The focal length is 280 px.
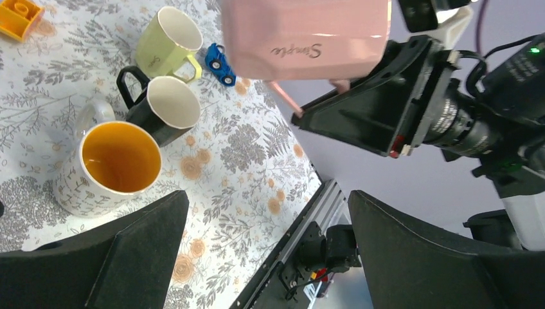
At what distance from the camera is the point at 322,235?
72.4 centimetres

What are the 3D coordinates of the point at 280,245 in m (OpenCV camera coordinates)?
(0.015, 0.193, 0.605)

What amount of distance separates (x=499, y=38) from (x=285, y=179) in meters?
0.536

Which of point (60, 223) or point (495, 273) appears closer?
point (495, 273)

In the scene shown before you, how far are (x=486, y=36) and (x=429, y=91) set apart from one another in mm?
481

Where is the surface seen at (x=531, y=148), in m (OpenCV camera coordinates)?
(0.243, -0.009, 0.257)

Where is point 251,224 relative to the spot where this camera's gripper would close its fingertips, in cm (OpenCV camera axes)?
(-4.3, 11.9, 41.5)

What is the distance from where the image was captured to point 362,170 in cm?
83.9

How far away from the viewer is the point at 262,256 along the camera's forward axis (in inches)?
21.89

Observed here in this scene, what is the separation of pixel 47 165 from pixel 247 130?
0.393m

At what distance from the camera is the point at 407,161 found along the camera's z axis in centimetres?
76.6

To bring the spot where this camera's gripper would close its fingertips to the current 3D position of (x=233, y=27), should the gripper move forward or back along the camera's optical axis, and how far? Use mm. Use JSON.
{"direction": "forward", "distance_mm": 31}

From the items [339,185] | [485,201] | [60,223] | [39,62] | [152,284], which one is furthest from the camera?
[339,185]

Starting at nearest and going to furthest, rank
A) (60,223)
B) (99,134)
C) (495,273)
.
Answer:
(495,273)
(99,134)
(60,223)

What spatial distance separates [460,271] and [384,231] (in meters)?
0.041

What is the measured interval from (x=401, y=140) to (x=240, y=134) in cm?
44.2

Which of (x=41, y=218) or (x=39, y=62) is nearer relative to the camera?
(x=41, y=218)

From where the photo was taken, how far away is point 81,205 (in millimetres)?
316

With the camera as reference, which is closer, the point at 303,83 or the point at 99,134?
the point at 99,134

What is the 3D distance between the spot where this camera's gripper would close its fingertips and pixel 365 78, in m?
0.143

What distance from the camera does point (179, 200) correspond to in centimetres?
13.4

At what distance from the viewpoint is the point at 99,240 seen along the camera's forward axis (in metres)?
0.078

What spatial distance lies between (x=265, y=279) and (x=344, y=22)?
19.29 inches

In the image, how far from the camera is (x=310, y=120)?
22.6cm

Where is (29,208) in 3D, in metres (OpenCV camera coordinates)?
(-0.286, 0.059, 0.320)

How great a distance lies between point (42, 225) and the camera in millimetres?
323

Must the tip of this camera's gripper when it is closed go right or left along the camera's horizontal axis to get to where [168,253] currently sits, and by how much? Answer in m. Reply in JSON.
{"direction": "left", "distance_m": 0.043}
